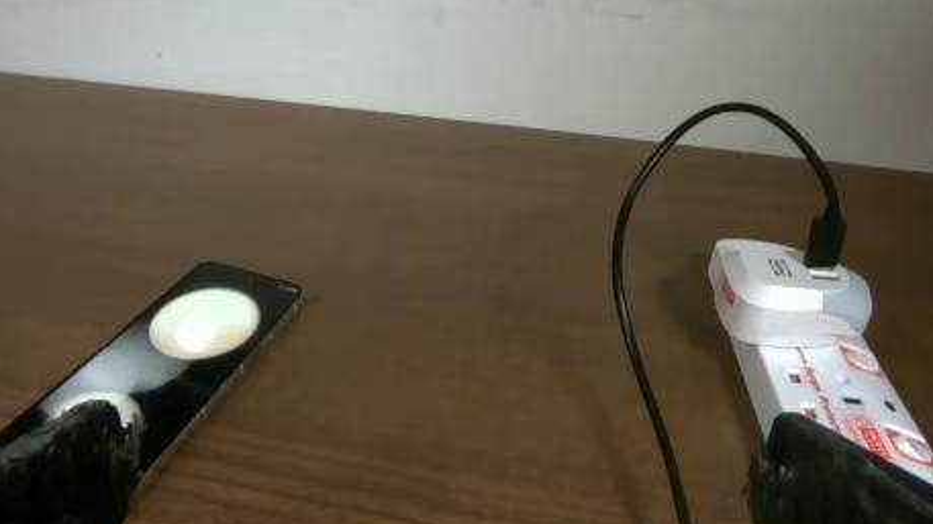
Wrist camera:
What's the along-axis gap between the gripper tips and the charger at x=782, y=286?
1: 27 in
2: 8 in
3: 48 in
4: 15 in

2

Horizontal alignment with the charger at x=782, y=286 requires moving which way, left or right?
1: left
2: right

2

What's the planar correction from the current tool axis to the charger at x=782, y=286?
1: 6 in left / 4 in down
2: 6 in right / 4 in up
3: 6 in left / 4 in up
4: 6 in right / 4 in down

4

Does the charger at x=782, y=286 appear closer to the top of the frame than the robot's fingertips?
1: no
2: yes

2

